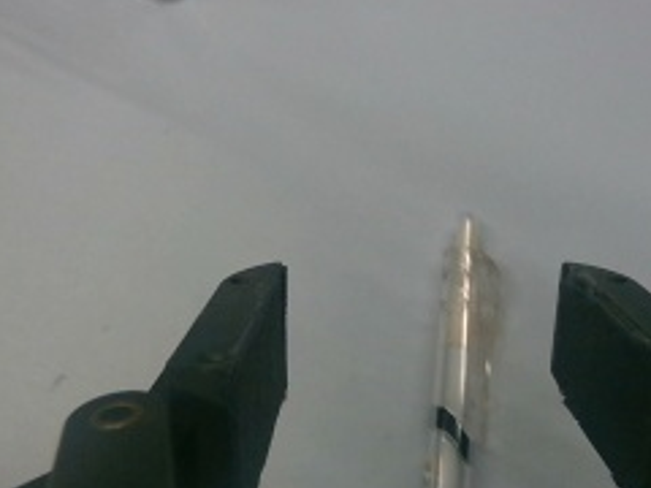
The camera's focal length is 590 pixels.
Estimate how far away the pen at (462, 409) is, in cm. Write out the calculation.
Real size ≈ 1.3 cm
Endpoints: (434, 407), (485, 411)
Size in pixels = sqrt((485 - 434)^2 + (411 - 407)^2) = 51 px
Depth = focal length * real size / size in pixels = 590 * 1.3 / 51 = 15.0 cm
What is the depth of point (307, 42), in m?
0.195
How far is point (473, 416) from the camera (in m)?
0.153
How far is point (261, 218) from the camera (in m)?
0.174
